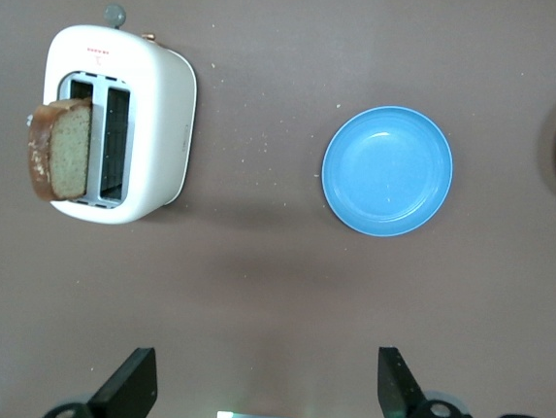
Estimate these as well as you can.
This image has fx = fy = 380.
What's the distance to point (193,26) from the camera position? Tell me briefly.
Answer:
The depth of point (193,26) is 55 centimetres.
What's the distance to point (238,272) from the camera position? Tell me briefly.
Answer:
The depth of point (238,272) is 64 centimetres.
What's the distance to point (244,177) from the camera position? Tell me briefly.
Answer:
The depth of point (244,177) is 60 centimetres.
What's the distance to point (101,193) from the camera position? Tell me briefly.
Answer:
The depth of point (101,193) is 46 centimetres.
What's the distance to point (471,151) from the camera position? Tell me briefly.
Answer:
The depth of point (471,151) is 57 centimetres.
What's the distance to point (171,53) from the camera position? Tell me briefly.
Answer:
The depth of point (171,53) is 50 centimetres.
